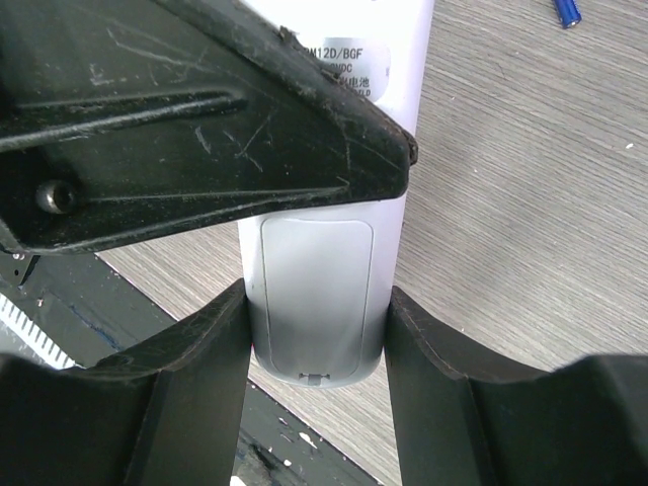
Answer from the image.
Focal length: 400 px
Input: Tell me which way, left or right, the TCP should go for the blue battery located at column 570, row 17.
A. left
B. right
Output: B
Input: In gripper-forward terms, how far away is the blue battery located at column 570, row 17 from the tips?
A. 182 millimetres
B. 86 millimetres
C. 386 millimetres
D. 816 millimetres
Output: A
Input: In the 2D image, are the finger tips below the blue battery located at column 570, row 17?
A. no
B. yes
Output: B
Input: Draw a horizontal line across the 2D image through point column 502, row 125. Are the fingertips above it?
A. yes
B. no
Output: B
